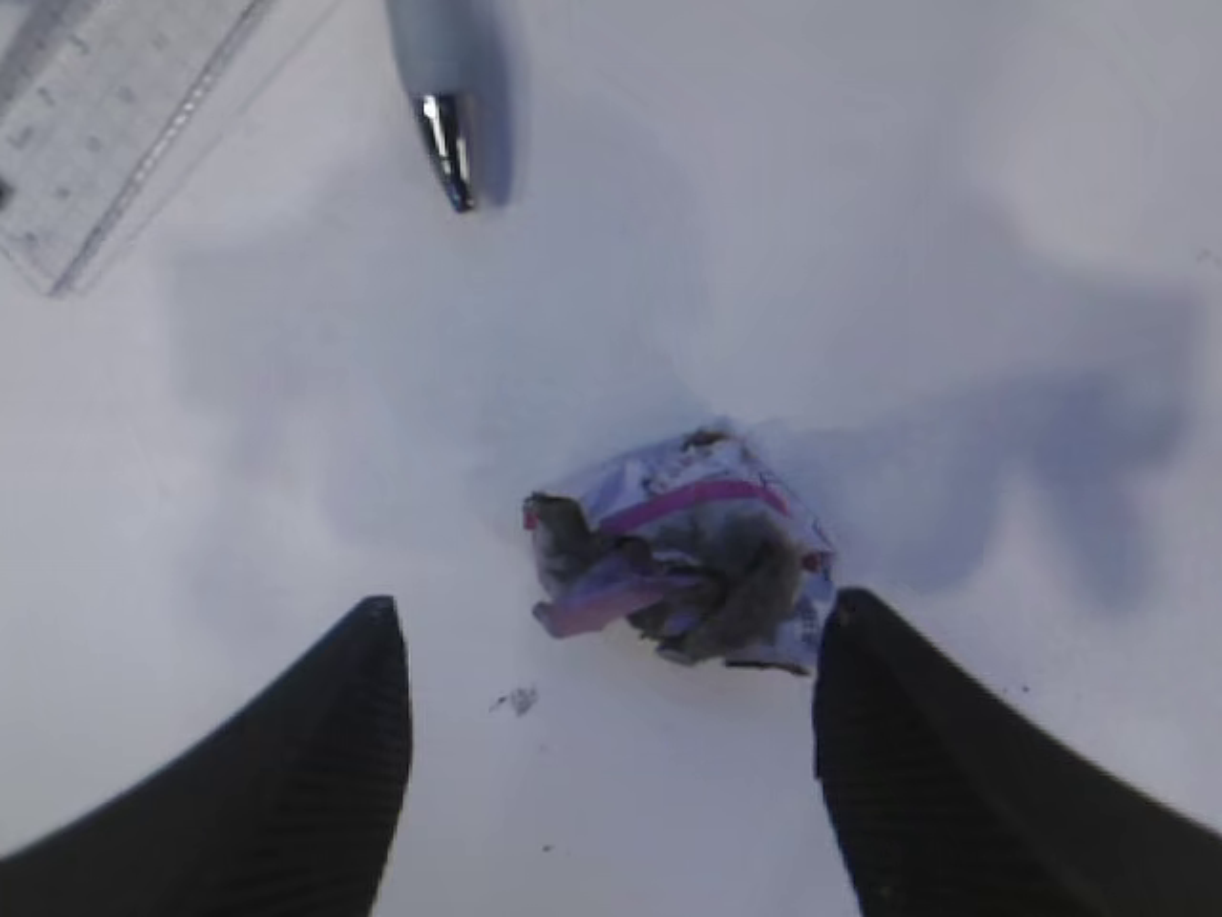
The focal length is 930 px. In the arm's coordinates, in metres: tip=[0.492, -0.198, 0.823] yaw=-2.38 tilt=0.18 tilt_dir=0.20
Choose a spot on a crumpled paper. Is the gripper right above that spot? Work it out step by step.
Crumpled paper: at (678, 554)
Spot straight below the gripper: (615, 578)
Gap right in the image ≈ 0.008 m
Gap up in the image ≈ 0.004 m
Image right, in the arm's axes = (cos(yaw), sin(yaw)) = (cos(-2.38), sin(-2.38)) = (-0.724, -0.690)
Image up, in the arm's axes = (-sin(yaw), cos(yaw)) = (0.690, -0.724)
Move = gap right × image right + gap up × image up = 0.008 × (-0.724, -0.690) + 0.004 × (0.690, -0.724) = (-0.003, -0.008) m
Target = tip + move = (0.492, -0.198) + (-0.003, -0.008) = (0.489, -0.206) m
Distance to move = √((-0.003)² + (-0.008)²) = 0.009 m
Lined up (within 0.02 m)? 0.009 < 0.02, so yes
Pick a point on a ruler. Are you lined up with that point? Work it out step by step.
Ruler: at (119, 119)
Spot straight below the gripper: (615, 578)
Gap right in the image ≈ -0.080 m
Gap up in the image ≈ 0.060 m
Image right, in the arm's axes = (cos(yaw), sin(yaw)) = (cos(-2.38), sin(-2.38)) = (-0.724, -0.690)
Image up, in the arm's axes = (-sin(yaw), cos(yaw)) = (0.690, -0.724)
Move = gap right × image right + gap up × image up = -0.080 × (-0.724, -0.690) + 0.060 × (0.690, -0.724) = (0.099, 0.012) m
Target = tip + move = (0.492, -0.198) + (0.099, 0.012) = (0.591, -0.186) m
Distance to move = √(0.099² + 0.012²) = 0.100 m
Lined up (within 0.02 m)? 0.100 ≥ 0.02, so no
